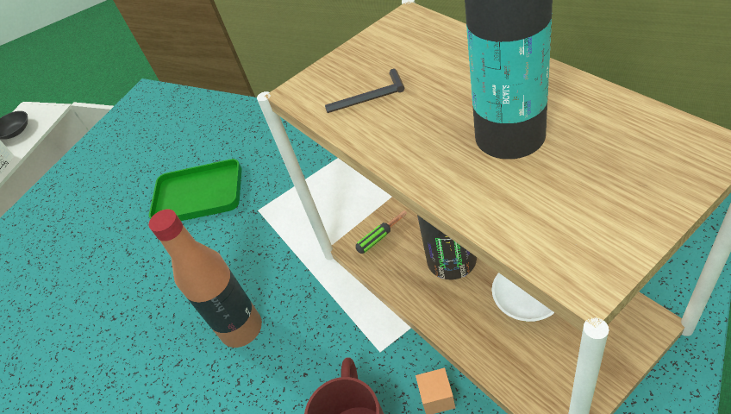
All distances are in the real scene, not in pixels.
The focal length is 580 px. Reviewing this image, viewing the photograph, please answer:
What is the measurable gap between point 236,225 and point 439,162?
1.608 ft

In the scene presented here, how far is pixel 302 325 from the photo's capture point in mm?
760

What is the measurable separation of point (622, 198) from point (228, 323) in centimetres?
48.3

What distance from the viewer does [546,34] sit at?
40.5 cm

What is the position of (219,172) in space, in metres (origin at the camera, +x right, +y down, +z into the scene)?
(-0.251, -0.060, 0.989)

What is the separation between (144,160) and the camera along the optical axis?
105.5 centimetres

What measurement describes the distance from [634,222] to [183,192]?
75.0 centimetres

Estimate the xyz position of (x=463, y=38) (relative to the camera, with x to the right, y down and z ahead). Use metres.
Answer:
(0.103, -0.178, 0.607)

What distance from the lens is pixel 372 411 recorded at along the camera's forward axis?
2.171 ft

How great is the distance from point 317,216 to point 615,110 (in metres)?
0.390

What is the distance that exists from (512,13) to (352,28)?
94.1 cm

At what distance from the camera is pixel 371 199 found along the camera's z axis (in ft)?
2.888

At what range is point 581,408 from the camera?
45.3cm

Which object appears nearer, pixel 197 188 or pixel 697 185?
pixel 697 185

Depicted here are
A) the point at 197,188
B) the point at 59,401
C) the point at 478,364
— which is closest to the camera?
the point at 478,364

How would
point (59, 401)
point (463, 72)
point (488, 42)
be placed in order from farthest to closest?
1. point (59, 401)
2. point (463, 72)
3. point (488, 42)

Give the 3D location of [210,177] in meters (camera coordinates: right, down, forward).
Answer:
(-0.265, -0.051, 0.984)

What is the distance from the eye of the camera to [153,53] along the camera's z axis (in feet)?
7.918

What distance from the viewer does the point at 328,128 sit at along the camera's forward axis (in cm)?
55.5

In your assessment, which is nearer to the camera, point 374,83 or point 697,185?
point 697,185

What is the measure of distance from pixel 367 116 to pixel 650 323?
0.399 metres

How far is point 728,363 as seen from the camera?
1412 millimetres
